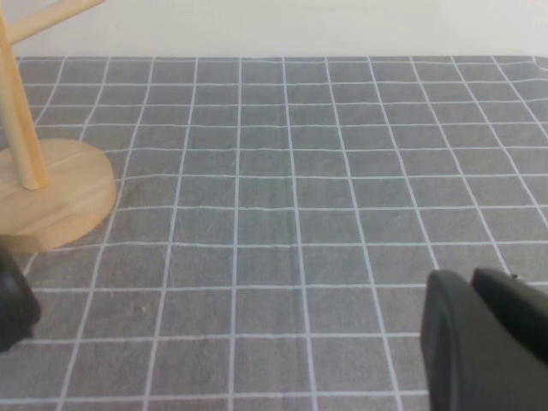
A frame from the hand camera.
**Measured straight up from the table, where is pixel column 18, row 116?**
about 8.6 cm

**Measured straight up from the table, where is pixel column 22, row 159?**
about 4.9 cm

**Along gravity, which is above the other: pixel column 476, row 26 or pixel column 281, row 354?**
pixel column 476, row 26

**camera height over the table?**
about 28.9 cm

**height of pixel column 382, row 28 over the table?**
about 3.2 cm

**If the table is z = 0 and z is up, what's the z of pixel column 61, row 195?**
about 1.8 cm

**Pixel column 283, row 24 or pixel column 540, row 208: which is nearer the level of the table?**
pixel column 540, row 208

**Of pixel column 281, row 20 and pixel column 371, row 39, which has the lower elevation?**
pixel column 371, row 39

